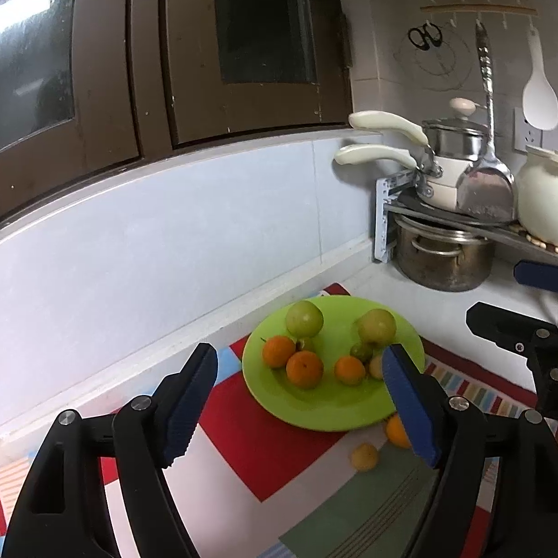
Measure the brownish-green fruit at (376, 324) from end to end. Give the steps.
Physical size ≈ 4.7 cm
Opposite edges: (376, 308), (376, 347)
Size in pixels = 347 − 308 = 39 px
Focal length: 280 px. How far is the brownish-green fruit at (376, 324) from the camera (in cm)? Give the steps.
Distance from the camera = focal length × physical size / size in pixels = 280 × 4.7 / 39 = 33.7 cm
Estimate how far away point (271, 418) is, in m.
0.27
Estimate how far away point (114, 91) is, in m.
0.22
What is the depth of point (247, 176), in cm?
32.1
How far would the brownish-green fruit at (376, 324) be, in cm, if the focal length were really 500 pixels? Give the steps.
Distance from the camera = focal length × physical size / size in pixels = 500 × 4.7 / 39 = 60.3 cm
